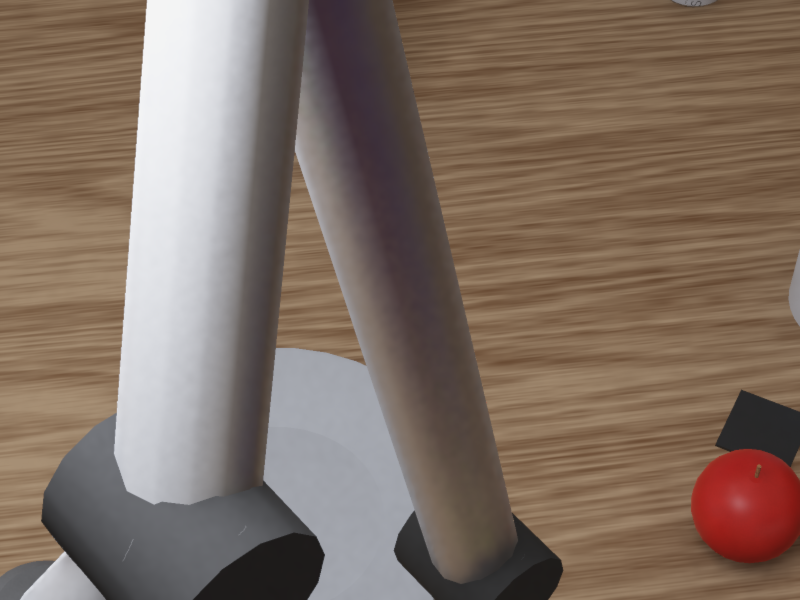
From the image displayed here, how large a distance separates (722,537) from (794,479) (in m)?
0.056

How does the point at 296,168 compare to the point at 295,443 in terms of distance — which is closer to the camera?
the point at 295,443

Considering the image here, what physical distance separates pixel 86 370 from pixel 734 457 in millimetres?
420

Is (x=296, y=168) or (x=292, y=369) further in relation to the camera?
(x=296, y=168)

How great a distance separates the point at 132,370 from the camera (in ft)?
1.688

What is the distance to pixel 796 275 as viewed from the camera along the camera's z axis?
1253 millimetres

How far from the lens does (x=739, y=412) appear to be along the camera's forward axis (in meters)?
1.214

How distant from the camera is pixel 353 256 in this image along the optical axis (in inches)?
25.72

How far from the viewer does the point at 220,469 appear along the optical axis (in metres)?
0.516

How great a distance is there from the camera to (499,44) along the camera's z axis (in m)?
1.435

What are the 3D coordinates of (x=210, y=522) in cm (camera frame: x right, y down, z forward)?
(-5.1, 6.0, 51.3)

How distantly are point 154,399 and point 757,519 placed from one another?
0.657 metres

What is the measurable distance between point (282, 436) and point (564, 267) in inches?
9.32

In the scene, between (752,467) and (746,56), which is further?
(746,56)

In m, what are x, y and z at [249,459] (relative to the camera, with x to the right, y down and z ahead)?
(-0.042, 0.044, 0.523)

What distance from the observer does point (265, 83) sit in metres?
0.491

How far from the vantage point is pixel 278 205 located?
1.662 feet

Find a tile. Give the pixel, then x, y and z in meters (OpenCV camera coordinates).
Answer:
(761,427), at (0.230, 0.081, 1.206)
